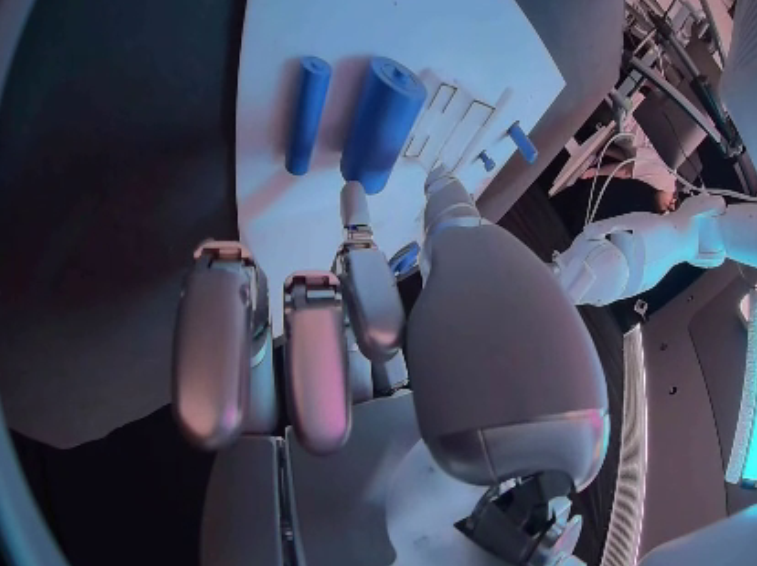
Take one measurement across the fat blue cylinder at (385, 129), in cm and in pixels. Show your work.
Actual span ≈ 3.3 cm
Edges: (351, 113), (407, 140)
Apparent span = √((407 - 351)² + (140 - 113)²) = 62 px
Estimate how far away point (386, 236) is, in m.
0.30
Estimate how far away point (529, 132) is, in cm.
34.1
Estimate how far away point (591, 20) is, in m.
0.20
